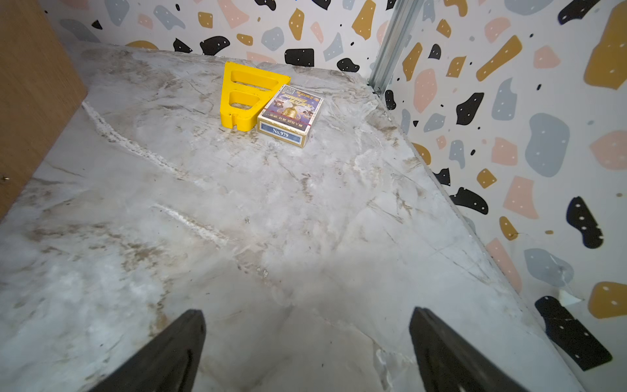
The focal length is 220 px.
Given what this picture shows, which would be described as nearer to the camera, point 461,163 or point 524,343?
point 524,343

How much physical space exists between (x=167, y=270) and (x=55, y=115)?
0.606ft

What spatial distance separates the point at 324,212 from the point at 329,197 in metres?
0.020

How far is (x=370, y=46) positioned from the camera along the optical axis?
424 mm

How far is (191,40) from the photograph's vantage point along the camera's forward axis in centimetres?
35.9

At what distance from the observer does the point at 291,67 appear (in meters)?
0.392

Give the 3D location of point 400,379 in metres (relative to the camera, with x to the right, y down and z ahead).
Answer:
(0.060, 0.111, 0.142)

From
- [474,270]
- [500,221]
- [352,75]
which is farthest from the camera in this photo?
[352,75]

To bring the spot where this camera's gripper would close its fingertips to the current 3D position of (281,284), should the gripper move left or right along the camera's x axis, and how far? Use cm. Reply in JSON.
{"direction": "left", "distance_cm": 2.1}

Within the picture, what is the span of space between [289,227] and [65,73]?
266 mm

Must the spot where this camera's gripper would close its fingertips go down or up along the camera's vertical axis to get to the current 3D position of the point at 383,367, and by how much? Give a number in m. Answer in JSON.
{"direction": "down", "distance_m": 0.055}

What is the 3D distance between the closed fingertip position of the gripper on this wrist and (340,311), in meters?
0.074

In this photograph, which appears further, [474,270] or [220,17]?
[220,17]

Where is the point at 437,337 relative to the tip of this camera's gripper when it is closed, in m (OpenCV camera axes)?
(0.047, -0.002, -0.014)

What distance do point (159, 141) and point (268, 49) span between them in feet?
0.878

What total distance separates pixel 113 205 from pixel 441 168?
406 mm

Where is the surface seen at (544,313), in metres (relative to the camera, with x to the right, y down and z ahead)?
(0.249, 0.117, 0.232)

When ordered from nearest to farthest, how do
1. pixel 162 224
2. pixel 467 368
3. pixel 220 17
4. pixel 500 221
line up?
1. pixel 467 368
2. pixel 162 224
3. pixel 500 221
4. pixel 220 17

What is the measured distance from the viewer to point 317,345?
14.4cm

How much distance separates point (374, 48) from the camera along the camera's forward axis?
16.82 inches

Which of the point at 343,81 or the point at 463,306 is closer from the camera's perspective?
the point at 463,306

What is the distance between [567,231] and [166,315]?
0.354 m

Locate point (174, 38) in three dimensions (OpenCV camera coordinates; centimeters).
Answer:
(-21.7, -23.5, 35.3)

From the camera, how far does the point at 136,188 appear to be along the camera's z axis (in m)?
0.186

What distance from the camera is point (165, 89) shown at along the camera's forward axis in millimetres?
277

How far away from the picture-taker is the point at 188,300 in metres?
0.145

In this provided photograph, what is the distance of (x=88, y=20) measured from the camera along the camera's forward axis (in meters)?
0.318
